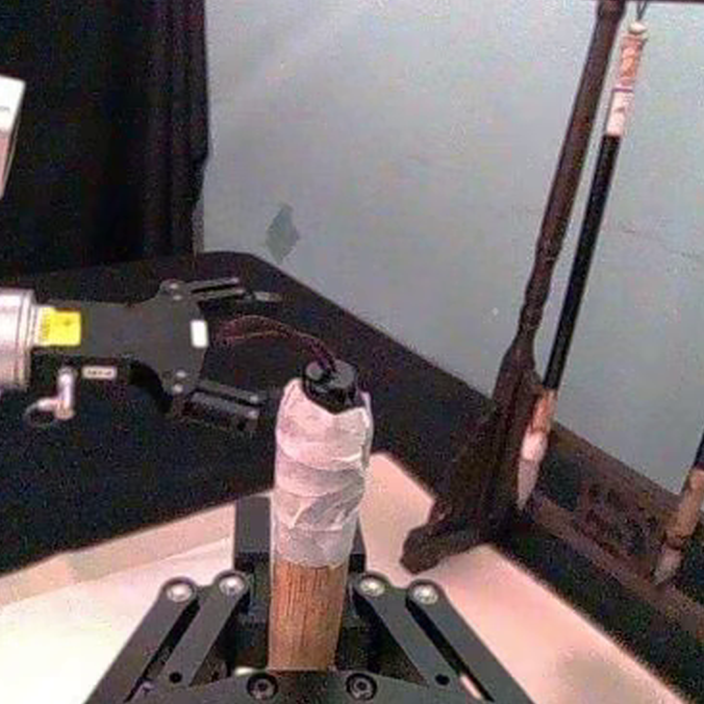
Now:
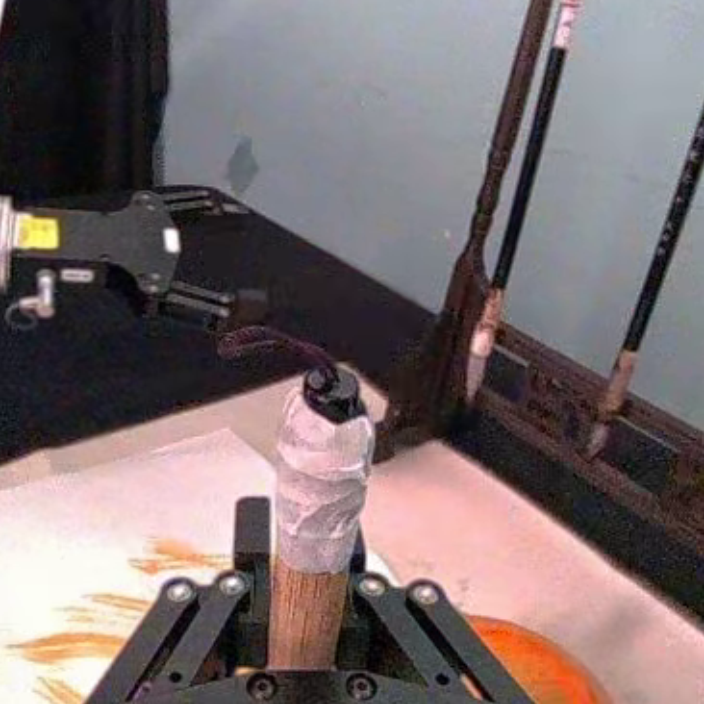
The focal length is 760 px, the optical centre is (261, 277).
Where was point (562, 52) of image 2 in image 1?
[615, 140]
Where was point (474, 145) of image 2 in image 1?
[522, 220]
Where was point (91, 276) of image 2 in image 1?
[114, 373]
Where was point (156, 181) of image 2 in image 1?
[194, 252]
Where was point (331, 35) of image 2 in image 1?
[371, 105]
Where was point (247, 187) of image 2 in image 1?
[287, 255]
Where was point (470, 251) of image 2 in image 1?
[518, 346]
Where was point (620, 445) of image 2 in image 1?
[694, 574]
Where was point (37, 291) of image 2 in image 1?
[56, 391]
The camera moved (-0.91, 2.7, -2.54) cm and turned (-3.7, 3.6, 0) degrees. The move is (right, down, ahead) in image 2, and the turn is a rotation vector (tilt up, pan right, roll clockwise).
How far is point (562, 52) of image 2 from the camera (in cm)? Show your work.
Same point in image 1: (615, 140)
Lens distortion: small
Corrected for the turn = (615, 140) rotated by (3.7, -3.6, 0) degrees = (563, 93)
Shift in y = 93 - 52 = 41 px
Pixels from centre = 93 - 277 = -184 px
Depth = (focal length · move down - pixels from centre · move ahead) / shift = (760 · 2.7 - (-184) · (-2.54)) / 41 = (2052 - 467.36) / 41 = 1584.64 / 41 = 38.6 cm
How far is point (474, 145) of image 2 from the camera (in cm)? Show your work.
Same point in image 1: (522, 220)
Lens distortion: small
Corrected for the turn = (522, 220) rotated by (3.7, -3.6, 0) degrees = (471, 172)
Shift in y = 172 - 145 = 27 px
Pixels from centre = 172 - 277 = -105 px
Depth = (focal length · move down - pixels from centre · move ahead) / shift = (760 · 2.7 - (-105) · (-2.54)) / 27 = (2052 - 266.7) / 27 = 1785.3 / 27 = 66.1 cm
